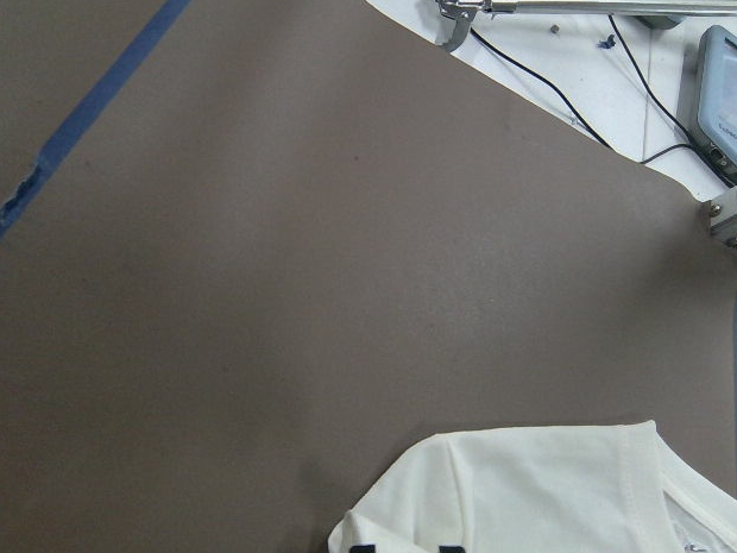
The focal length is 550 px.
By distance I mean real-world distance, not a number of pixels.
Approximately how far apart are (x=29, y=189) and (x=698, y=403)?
366 millimetres

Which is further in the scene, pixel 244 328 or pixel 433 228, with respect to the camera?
pixel 433 228

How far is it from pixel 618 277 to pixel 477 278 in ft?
0.34

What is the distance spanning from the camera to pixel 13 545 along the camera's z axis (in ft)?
0.60

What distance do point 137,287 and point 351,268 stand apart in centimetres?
9.8

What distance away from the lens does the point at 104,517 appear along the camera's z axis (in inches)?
7.67

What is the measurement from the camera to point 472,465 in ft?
0.83

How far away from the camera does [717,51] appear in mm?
667

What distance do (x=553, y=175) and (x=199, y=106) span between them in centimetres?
21.9

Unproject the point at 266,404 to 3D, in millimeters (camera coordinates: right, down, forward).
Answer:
(-43, 54, 232)

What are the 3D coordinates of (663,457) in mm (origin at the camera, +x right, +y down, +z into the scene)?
(160, 98, 297)

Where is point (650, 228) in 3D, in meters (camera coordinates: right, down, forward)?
(0.189, -0.032, 0.371)

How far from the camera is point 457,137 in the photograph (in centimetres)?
33.7

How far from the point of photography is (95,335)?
0.713ft

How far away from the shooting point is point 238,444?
22.1 centimetres

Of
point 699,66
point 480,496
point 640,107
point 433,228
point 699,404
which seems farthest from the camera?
point 699,66

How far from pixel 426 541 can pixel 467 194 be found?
7.33 inches

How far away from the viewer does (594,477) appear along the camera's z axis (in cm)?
27.6

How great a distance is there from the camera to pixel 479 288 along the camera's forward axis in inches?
11.73

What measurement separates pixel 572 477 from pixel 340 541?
0.410ft

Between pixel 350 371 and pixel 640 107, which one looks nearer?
pixel 350 371

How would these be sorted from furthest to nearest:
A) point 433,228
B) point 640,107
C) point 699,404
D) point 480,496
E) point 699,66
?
point 699,66, point 640,107, point 699,404, point 433,228, point 480,496

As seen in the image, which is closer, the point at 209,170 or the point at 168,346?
the point at 168,346
